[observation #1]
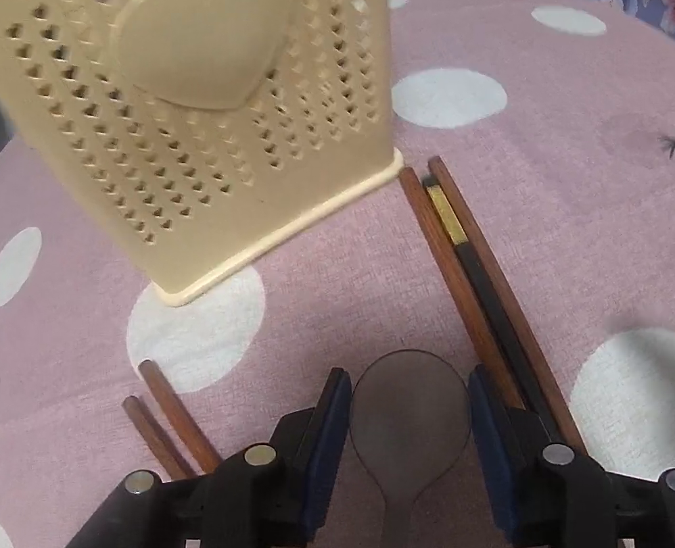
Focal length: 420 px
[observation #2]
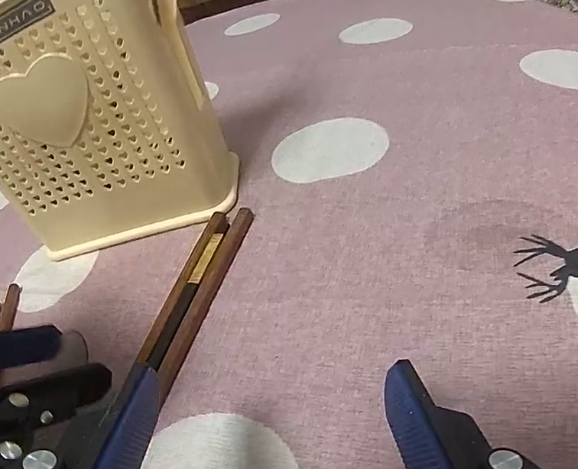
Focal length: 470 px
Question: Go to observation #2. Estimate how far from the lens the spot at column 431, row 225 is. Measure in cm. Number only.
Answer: 20.8

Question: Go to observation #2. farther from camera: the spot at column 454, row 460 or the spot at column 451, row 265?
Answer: spot at column 451, row 265

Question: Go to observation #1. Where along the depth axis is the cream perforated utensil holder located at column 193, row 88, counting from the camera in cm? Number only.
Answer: 11.3

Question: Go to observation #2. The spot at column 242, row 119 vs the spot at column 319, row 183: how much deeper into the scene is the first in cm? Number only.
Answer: 8.6

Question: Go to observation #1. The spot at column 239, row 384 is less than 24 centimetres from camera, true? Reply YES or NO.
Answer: YES.

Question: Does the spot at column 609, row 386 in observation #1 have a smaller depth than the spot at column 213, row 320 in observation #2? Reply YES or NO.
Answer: YES.

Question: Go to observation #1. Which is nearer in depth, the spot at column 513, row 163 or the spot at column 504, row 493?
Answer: spot at column 504, row 493

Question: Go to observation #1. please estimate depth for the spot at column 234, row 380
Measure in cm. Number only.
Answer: 14.9

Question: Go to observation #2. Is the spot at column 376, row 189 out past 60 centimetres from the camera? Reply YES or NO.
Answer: NO.

